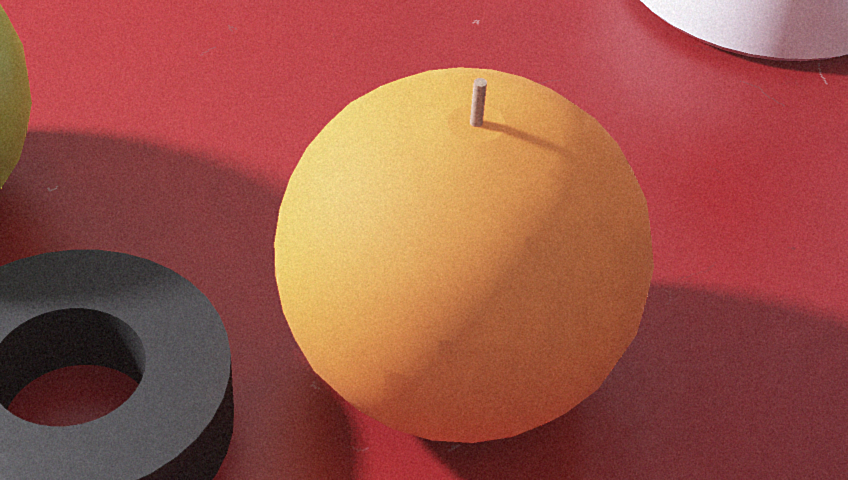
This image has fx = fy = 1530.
farther target (the surface at [765, 3], the surface at [778, 465]) = the surface at [765, 3]
farther target (the surface at [107, 76], the surface at [595, 404]) = the surface at [107, 76]
measured depth of the surface at [372, 178] = 29.2cm
measured distance the surface at [595, 404] to the surface at [765, 3] = 13.6cm
